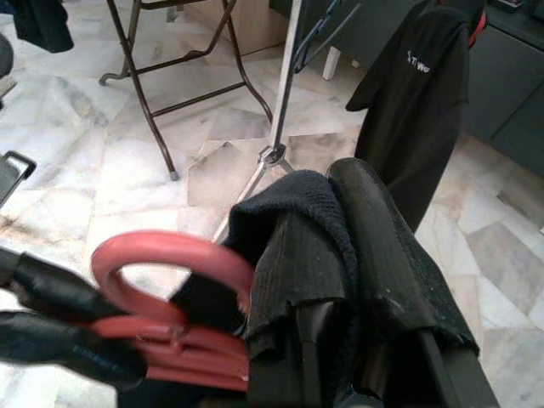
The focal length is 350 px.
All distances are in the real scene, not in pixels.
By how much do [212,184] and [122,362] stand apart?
102.6 centimetres

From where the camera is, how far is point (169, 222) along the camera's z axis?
3.480 feet

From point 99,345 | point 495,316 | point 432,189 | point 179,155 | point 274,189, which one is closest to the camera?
point 274,189

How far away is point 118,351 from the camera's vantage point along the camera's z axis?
16.7cm

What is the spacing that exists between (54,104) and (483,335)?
5.377 feet

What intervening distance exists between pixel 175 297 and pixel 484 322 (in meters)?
1.144

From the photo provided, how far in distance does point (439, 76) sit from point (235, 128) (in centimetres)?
96.2

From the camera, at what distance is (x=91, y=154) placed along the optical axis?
1.178 metres

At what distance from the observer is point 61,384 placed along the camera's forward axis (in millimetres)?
773

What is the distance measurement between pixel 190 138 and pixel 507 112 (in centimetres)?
107.2

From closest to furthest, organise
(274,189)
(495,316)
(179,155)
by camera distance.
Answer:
(274,189), (495,316), (179,155)

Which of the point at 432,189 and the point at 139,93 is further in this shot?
the point at 139,93

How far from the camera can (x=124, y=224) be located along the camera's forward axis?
1032 millimetres

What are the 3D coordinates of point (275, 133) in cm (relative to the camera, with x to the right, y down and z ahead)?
(0.8, -16.1, 84.4)

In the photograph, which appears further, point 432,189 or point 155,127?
point 155,127

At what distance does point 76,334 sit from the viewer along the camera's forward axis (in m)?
0.164

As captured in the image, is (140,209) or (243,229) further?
(140,209)

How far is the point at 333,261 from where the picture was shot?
6.0 cm

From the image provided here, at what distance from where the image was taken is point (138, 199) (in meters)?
1.094

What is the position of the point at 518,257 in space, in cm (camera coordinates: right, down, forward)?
(84.2, 19.9, 117.6)

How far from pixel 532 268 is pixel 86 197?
1.473 m

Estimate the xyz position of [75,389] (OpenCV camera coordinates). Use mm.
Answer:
(-442, 425, 771)

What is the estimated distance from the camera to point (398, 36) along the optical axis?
591mm
